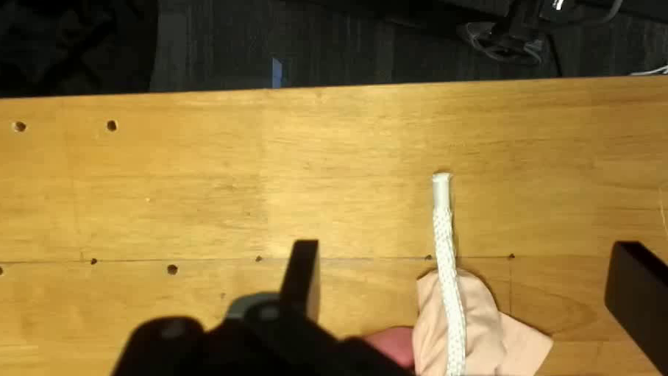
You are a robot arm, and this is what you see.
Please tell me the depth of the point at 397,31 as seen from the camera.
1.152 m
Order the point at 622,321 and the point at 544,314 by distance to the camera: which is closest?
the point at 622,321
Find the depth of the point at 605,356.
0.441 m
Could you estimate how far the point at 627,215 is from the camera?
0.419 m
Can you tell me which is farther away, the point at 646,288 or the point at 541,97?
the point at 541,97
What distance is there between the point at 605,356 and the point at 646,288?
0.358 m
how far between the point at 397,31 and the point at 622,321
1.073 m
